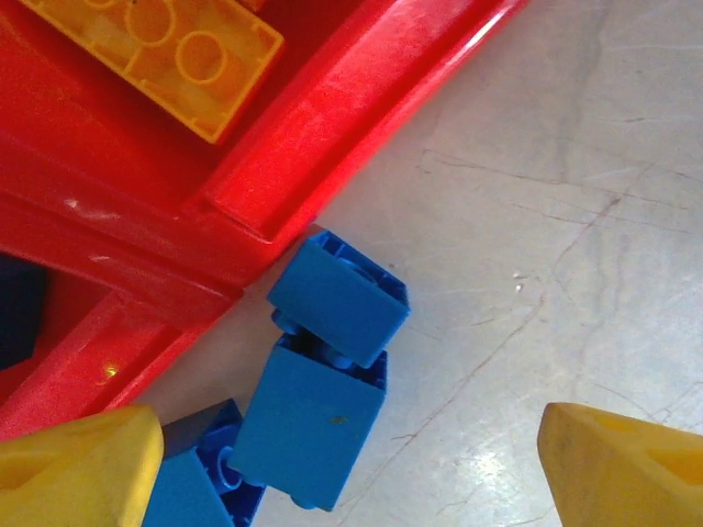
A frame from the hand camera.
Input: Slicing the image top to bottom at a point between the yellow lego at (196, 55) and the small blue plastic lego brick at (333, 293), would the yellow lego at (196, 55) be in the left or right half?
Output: left
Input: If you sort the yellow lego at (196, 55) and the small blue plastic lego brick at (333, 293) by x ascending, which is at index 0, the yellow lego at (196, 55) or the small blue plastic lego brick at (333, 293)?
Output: the yellow lego
